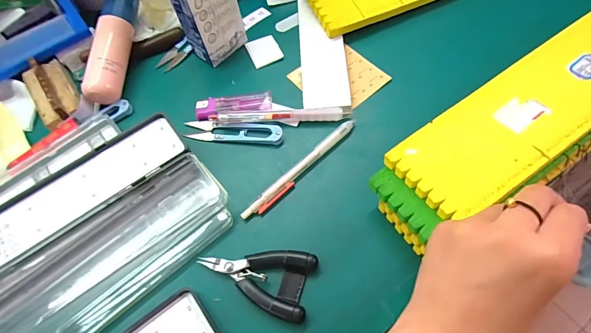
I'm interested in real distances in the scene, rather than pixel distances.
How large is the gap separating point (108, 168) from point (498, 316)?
0.32 m

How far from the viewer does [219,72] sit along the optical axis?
0.45 meters

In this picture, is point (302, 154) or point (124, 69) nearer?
point (302, 154)

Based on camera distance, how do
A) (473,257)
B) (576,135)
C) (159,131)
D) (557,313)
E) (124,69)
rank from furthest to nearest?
(557,313) → (124,69) → (159,131) → (576,135) → (473,257)

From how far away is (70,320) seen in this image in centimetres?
28.9

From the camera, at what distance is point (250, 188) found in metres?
0.34

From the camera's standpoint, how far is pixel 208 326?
286mm

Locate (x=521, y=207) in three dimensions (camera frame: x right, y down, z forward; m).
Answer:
(0.132, 0.024, 0.214)

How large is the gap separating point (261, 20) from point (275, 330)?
35.2 cm

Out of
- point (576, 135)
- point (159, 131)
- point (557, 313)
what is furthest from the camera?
point (557, 313)

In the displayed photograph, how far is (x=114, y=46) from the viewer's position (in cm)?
39.9

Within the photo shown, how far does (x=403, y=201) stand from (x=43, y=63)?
1.409ft

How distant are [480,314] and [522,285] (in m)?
0.03

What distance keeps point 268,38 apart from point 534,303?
0.36 meters

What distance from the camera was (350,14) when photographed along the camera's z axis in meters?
0.41

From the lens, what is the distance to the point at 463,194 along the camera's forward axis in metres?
0.27

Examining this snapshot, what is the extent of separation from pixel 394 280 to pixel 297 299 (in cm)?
8.0

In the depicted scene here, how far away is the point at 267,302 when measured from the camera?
0.28 m

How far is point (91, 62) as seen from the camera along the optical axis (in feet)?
1.28

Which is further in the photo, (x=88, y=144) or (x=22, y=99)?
(x=22, y=99)

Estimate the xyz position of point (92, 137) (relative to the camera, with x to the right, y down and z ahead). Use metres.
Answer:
(-0.211, -0.030, 0.382)

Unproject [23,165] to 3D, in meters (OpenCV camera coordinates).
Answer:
(-0.269, -0.001, 0.364)

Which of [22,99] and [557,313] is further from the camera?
[557,313]
